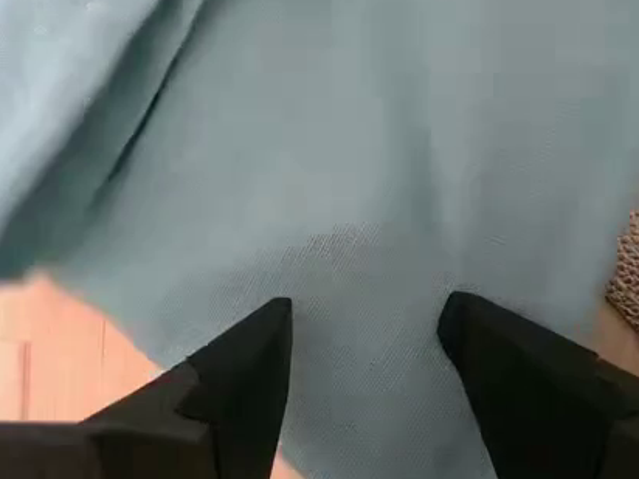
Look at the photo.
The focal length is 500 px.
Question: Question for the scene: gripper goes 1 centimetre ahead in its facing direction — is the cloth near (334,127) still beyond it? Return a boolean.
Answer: true

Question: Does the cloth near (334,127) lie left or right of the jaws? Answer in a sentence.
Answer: From the hand's current position, the cloth near (334,127) is to the left.

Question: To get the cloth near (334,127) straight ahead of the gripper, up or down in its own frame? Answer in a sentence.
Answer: For pointing at the cloth near (334,127), the required vertical shift in the gripper's own frame is up.

